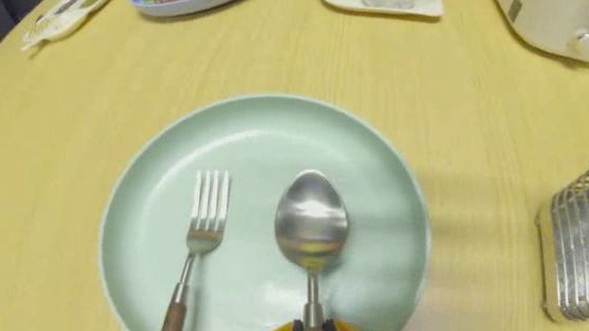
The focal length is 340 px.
- is the point located at (311, 221) closer than 30 centimeters to the camera
- yes
- What distance is there between the point located at (311, 221) and the surface at (135, 84)?
- Straight-line distance, the point located at (311, 221) to the surface at (135, 84): 24.7 centimeters.
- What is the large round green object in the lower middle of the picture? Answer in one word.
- Plate
- I'm trying to figure out if the point located at (66, 12) or the surface at (398, 314) is closer to the camera. Which?
- Of the point located at (66, 12) and the surface at (398, 314), the camera is closer to the surface at (398, 314).
- How distant is the point located at (66, 12) from the surface at (309, 214)?
- As the crow flies, the surface at (309, 214) to the point located at (66, 12) is 57.6 centimeters.
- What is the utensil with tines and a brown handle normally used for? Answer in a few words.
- Picking up and eating food
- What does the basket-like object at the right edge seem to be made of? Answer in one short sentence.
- It seems to be made of metal.
